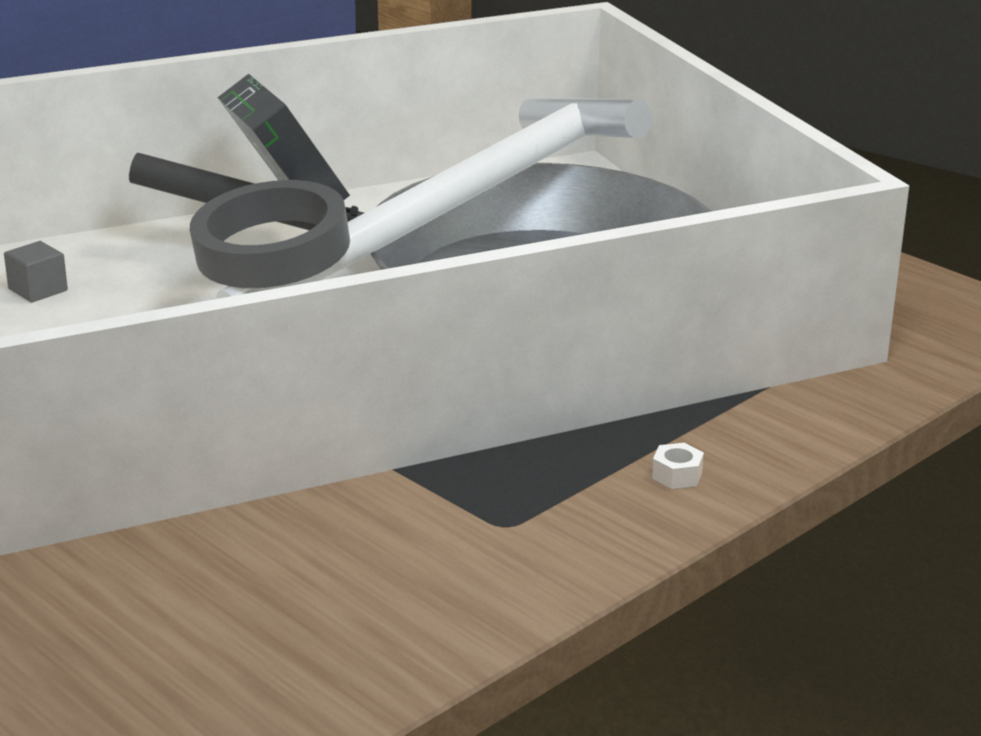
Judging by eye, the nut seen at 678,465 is 1.02 m from the camera.
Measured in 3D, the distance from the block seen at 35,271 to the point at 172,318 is 0.30 m.
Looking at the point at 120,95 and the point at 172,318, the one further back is the point at 120,95.
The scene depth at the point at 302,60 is 1.33 m.
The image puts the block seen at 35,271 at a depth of 1.21 m.
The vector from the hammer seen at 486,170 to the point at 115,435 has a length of 0.37 m.
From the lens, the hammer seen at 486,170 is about 1.23 m away.
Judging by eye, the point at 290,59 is 1.33 m from the camera.
